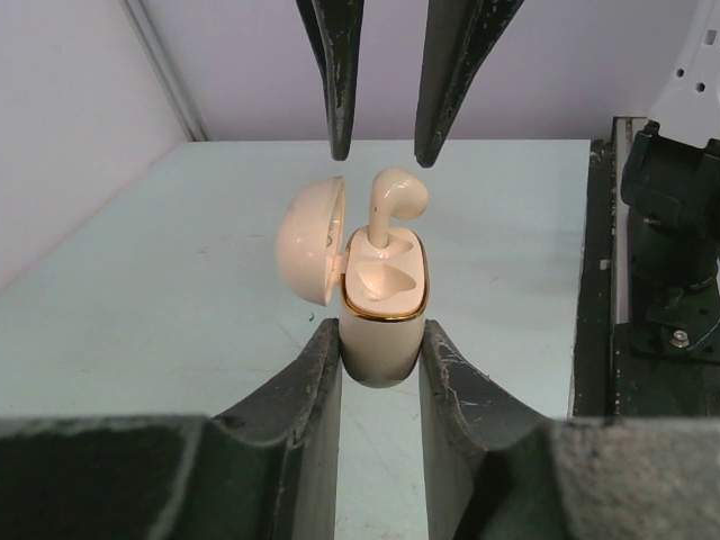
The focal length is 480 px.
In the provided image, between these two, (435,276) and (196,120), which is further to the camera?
(196,120)

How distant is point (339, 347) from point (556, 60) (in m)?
0.641

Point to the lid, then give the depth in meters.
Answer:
[307,242], 0.112 meters

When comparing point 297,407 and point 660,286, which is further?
point 660,286

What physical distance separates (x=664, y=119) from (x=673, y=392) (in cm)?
20.0

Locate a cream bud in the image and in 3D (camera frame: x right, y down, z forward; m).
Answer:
(395, 205), at (0.011, -0.019, 0.144)

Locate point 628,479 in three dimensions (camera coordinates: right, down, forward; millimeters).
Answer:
(18, 14, 31)

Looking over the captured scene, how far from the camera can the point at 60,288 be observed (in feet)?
2.099

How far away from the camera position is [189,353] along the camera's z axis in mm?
500

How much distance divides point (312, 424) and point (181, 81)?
3.056 feet

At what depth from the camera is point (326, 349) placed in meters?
0.118

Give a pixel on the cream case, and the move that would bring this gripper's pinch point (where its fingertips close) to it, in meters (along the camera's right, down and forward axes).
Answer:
[384,298], offset (-0.002, -0.011, -0.028)

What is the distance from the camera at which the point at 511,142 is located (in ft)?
2.194

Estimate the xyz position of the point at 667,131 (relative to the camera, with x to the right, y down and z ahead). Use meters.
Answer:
(0.216, -0.098, 0.323)

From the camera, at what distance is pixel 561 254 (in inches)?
19.08

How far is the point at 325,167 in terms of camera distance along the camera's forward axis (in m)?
0.731

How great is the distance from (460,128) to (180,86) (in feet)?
1.657

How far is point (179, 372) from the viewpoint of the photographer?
48.2cm

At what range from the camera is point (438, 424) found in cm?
9.0

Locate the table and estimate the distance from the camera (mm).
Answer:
(138, 315), 565 mm

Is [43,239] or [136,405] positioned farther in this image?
[43,239]
